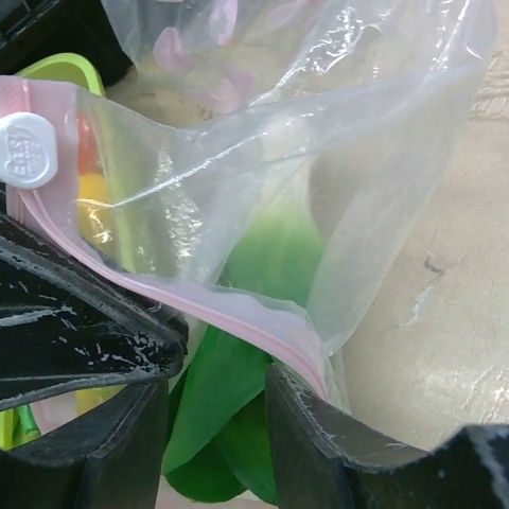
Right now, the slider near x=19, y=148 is 8.7 cm from the gripper tips.
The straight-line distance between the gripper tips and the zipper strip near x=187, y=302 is 3.7 cm.
